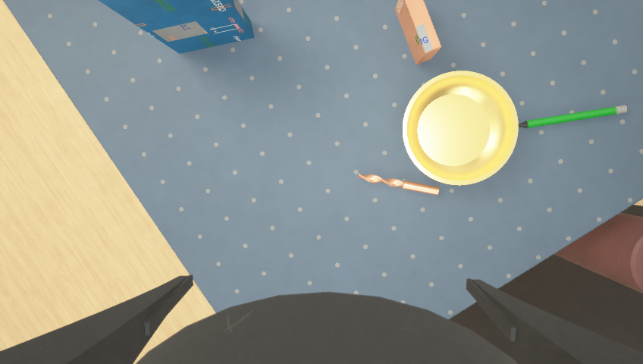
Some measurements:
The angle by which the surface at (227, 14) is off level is 90°.
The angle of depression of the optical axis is 86°.
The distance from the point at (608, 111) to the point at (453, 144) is 0.178m.
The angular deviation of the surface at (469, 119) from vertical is 90°.
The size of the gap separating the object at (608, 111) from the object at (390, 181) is 0.112m.
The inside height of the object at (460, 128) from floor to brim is 0.025m.
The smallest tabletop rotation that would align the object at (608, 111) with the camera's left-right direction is 9°.
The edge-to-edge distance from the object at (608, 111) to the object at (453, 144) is 0.019m.
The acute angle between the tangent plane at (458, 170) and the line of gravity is 53°.
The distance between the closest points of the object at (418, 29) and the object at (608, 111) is 0.125m.
